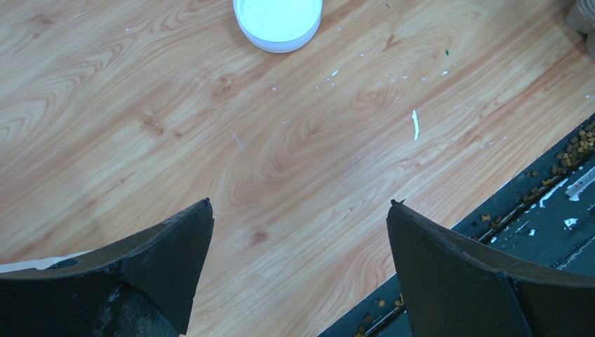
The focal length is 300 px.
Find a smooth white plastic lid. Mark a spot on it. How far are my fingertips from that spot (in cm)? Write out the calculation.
Where the fingertips would meet: at (300, 207), depth ≈ 14.9 cm
Smooth white plastic lid: at (279, 22), depth ≈ 31.9 cm
Forward = object depth − fingertip depth = 31.9 − 14.9 = 17.0 cm
Right of the fingertips ≈ -2.3 cm
Down from the fingertips ≈ -17.5 cm
Straight-line distance = √(forward² + right² + down²) = √(17.0² + (-2.3)² + (-17.5)²) = 24.5 cm
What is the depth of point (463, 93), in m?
0.340
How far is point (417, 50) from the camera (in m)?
0.346
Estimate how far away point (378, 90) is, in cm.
33.9
